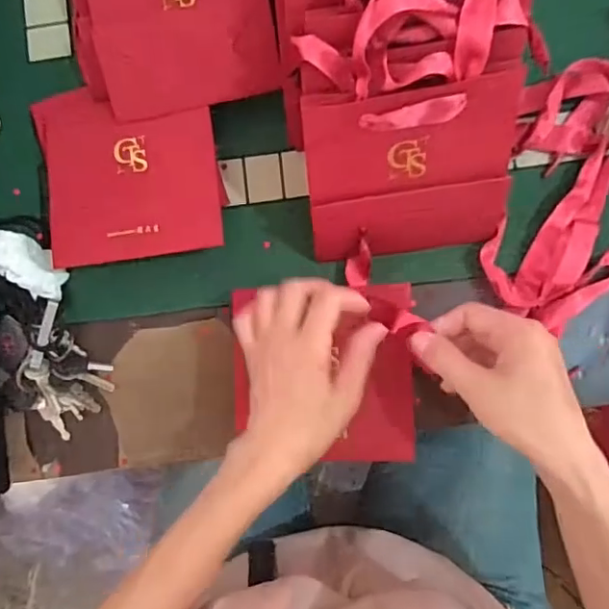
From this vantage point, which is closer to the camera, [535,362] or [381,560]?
[535,362]

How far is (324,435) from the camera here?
0.363 m

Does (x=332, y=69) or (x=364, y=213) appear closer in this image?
(x=332, y=69)

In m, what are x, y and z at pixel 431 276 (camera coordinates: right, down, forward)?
(0.102, -0.022, 0.474)

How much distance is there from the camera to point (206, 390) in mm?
461

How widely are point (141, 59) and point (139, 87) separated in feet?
0.068

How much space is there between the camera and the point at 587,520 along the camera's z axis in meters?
0.339

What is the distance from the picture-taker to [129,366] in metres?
0.457

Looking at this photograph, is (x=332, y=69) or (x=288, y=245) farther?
(x=288, y=245)

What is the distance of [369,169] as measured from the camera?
398mm

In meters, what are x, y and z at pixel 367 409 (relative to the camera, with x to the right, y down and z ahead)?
(0.048, 0.085, 0.449)

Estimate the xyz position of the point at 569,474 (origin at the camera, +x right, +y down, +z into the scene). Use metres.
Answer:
(0.153, 0.101, 0.337)

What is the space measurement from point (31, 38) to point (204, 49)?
0.167 m

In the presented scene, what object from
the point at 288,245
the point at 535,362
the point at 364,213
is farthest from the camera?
the point at 288,245

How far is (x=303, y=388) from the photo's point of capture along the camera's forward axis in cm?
35.8

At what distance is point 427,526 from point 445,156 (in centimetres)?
34.2

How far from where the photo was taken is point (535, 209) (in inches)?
18.34

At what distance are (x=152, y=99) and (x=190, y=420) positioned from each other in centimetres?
26.7

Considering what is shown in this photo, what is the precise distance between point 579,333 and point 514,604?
0.257 meters

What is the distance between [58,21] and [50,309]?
254 mm

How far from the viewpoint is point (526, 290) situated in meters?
0.451

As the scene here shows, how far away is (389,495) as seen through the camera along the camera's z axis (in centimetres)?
55.3

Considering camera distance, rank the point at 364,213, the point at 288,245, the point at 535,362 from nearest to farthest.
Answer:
the point at 535,362 < the point at 364,213 < the point at 288,245
